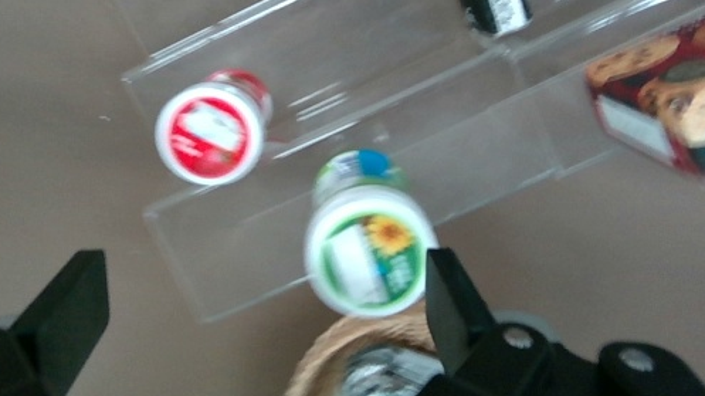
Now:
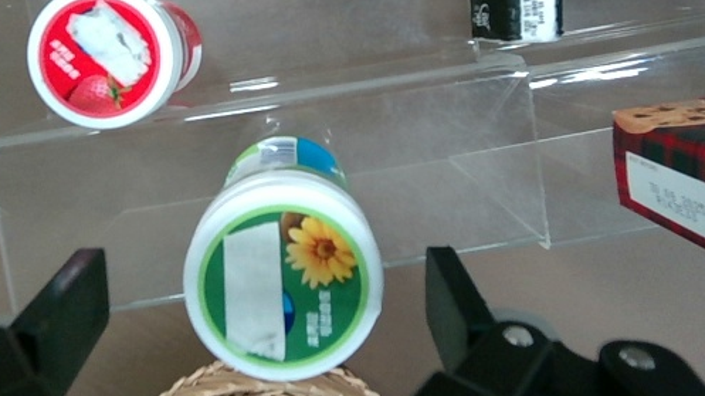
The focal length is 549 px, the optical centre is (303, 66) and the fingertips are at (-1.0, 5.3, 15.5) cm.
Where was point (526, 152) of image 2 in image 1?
[526, 113]
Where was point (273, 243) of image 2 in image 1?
[360, 237]
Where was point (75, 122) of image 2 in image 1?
[207, 184]
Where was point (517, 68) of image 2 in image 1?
[502, 56]
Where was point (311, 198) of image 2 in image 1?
[376, 203]
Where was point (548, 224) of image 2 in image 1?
[557, 159]
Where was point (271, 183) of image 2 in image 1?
[349, 201]
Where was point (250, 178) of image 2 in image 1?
[334, 197]
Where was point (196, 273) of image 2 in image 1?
[316, 265]
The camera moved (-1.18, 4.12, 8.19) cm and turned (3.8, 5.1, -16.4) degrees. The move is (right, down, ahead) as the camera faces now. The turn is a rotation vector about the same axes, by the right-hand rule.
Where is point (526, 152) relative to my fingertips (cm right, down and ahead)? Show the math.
Same point in image 1: (526, 113)
Lens distortion: small
Without the rotation = (526, 113) rotated by (-3.8, -5.1, 16.4) degrees = (447, 201)
Shift in x = 447 − 526 = -79 px
Pixels from centre = 447 − 303 = 144 px
Depth = (focal length × move right − pixels from centre × move ahead) ÷ shift = (549 × (-1.18) − 144 × 8.19) ÷ (-79) = (-647.82 − 1179.36) ÷ (-79) = -1827.18 ÷ (-79) = 23.1 cm
Right of the camera = (x − centre x) × depth ÷ focal length = (526 − 303) × 23.1 ÷ 549 = 9.4 cm
Down from the camera = (y − centre y) × depth ÷ focal length = (152 − 66) × 23.1 ÷ 549 = 3.6 cm
From the fingertips = (right, down, depth) − fingertips = (9.4, 3.6, 23.1) − (-1.0, 5.3, 15.5) = (10.4, -1.7, 7.6) cm
Between the fingers? no
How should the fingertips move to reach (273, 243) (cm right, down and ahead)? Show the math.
Same point in image 1: (360, 237)
Lens distortion: small
Without the rotation = (360, 237) rotated by (-3.8, -5.1, 16.4) degrees = (255, 280)
Shift in y = 280 − 243 = 37 px
Pixels from centre = 280 − 66 = 214 px
Depth = (focal length × move down − pixels from centre × move ahead) ÷ shift = (549 × 4.12 − 214 × 8.19) ÷ 37 = (2261.88 − 1752.66) ÷ 37 = 509.22 ÷ 37 = 13.8 cm
Right of the camera = (x − centre x) × depth ÷ focal length = (273 − 303) × 13.8 ÷ 549 = -0.8 cm
Down from the camera = (y − centre y) × depth ÷ focal length = (243 − 66) × 13.8 ÷ 549 = 4.4 cm
From the fingertips = (right, down, depth) − fingertips = (-0.8, 4.4, 13.8) − (-1.0, 5.3, 15.5) = (0.2, -0.9, -1.7) cm
Between the fingers? maybe
